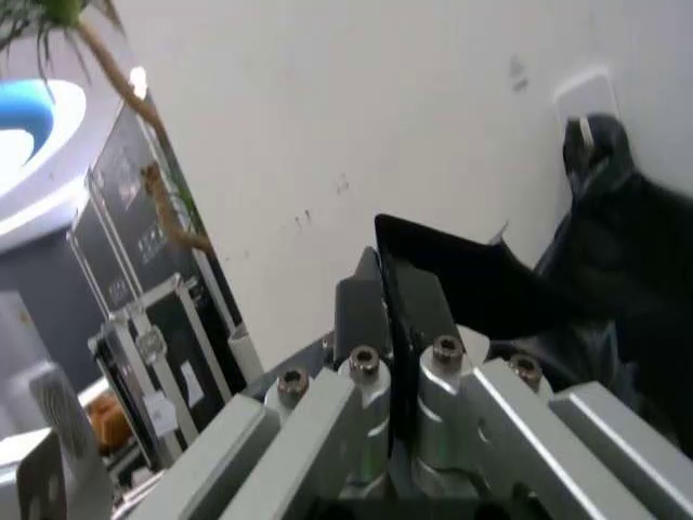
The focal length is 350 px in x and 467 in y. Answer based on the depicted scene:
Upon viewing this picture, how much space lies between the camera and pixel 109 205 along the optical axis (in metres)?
1.82

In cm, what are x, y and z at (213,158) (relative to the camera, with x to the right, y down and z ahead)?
(-28.0, -17.0, 76.5)

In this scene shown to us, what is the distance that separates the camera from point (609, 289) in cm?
37.4

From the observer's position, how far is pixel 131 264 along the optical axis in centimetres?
186.5

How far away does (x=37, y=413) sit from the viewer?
1.36 metres

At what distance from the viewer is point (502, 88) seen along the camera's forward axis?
1.350 ft

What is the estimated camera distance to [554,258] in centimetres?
40.7

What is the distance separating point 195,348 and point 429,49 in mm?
1071

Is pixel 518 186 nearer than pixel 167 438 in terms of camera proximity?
Yes

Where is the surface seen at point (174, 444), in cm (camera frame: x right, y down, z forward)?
(-54.0, 43.6, 112.7)

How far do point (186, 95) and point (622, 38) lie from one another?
73.7cm

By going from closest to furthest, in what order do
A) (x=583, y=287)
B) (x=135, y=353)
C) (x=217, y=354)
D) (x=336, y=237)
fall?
1. (x=583, y=287)
2. (x=336, y=237)
3. (x=135, y=353)
4. (x=217, y=354)

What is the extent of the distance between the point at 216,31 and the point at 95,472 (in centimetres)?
165.4

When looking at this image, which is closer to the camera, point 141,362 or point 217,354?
point 141,362

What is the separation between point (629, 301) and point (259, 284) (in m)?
0.66

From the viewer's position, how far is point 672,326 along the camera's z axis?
0.35m

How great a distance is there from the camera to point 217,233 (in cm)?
84.0

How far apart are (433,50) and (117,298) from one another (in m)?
2.28

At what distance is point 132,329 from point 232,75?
0.75 metres

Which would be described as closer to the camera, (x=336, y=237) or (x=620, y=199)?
(x=620, y=199)

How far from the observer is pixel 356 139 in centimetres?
54.6

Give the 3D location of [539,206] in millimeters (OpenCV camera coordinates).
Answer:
(238, -52, 425)

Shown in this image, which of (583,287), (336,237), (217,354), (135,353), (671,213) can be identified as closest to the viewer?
(671,213)
